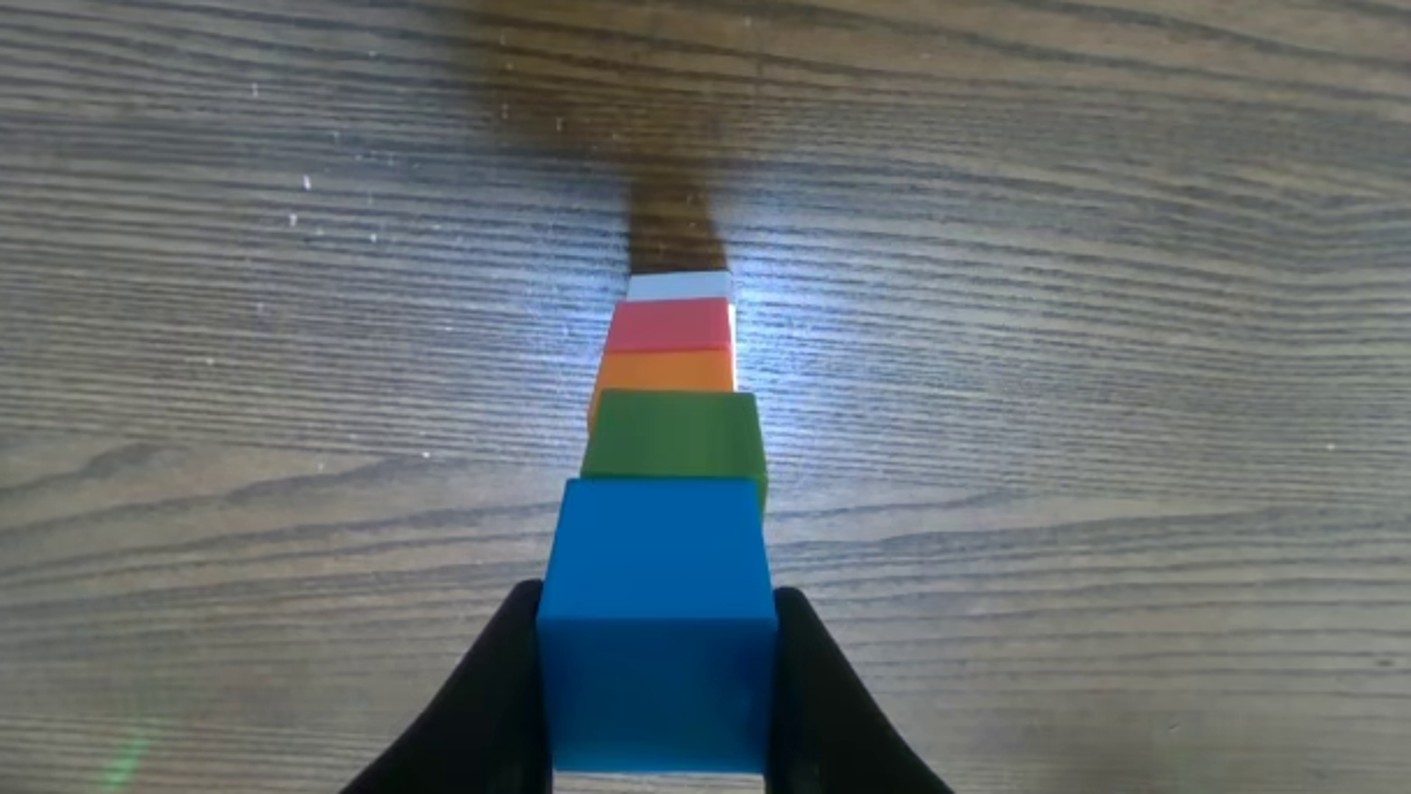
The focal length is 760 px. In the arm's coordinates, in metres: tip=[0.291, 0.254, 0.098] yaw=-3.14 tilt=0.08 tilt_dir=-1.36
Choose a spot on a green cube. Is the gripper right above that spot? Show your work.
Green cube: pixel (674, 444)
Where the gripper would land: (667, 628)
Offset right in the picture ≈ 0.000 m
Offset up in the picture ≈ 0.015 m
Picture right, in the arm's axes = (cos(yaw), sin(yaw)) = (cos(-3.14), sin(-3.14)) = (-1.000, -0.002)
Picture up, in the arm's axes = (-sin(yaw), cos(yaw)) = (0.002, -1.000)
Move = offset right × picture right + offset up × picture up = 0.000 × (-1.000, -0.002) + 0.015 × (0.002, -1.000) = (0.000, -0.015) m
Target = tip + move = (0.291, 0.254) + (0.000, -0.015) = (0.291, 0.239) m
Length of the move = √(0.000² + (-0.015)²) = 0.015 m
Lined up (within 0.02 m)? 0.015 < 0.02, so yes
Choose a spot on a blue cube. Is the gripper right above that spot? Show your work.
Blue cube: pixel (657, 586)
Where the gripper would land: (667, 628)
Offset right in the picture ≈ -0.001 m
Offset up in the picture ≈ 0.014 m
Picture right, in the arm's axes = (cos(yaw), sin(yaw)) = (cos(-3.14), sin(-3.14)) = (-1.000, -0.002)
Picture up, in the arm's axes = (-sin(yaw), cos(yaw)) = (0.002, -1.000)
Move = offset right × picture right + offset up × picture up = -0.001 × (-1.000, -0.002) + 0.014 × (0.002, -1.000) = (0.001, -0.014) m
Target = tip + move = (0.291, 0.254) + (0.001, -0.014) = (0.292, 0.240) m
Length of the move = √(0.001² + (-0.014)²) = 0.014 m
Lined up (within 0.02 m)? 0.014 < 0.02, so yes
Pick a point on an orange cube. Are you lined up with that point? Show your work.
Orange cube: pixel (667, 370)
Where the gripper would land: (667, 628)
Offset right in the picture ≈ -0.002 m
Offset up in the picture ≈ 0.015 m
Picture right, in the arm's axes = (cos(yaw), sin(yaw)) = (cos(-3.14), sin(-3.14)) = (-1.000, -0.002)
Picture up, in the arm's axes = (-sin(yaw), cos(yaw)) = (0.002, -1.000)
Move = offset right × picture right + offset up × picture up = -0.002 × (-1.000, -0.002) + 0.015 × (0.002, -1.000) = (0.002, -0.015) m
Target = tip + move = (0.291, 0.254) + (0.002, -0.015) = (0.293, 0.239) m
Length of the move = √(0.002² + (-0.015)²) = 0.015 m
Lined up (within 0.02 m)? 0.015 < 0.02, so yes
